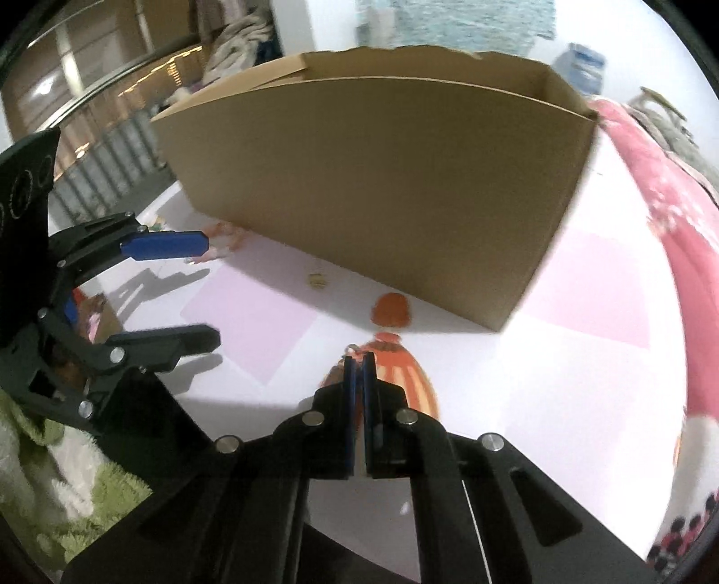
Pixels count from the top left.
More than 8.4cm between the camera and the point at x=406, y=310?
yes

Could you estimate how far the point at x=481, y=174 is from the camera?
roughly 7.7cm

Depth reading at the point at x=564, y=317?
roughly 13.0cm

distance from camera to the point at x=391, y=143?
roughly 8.6cm

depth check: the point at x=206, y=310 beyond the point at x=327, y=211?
yes

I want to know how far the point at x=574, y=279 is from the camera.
roughly 14.1cm

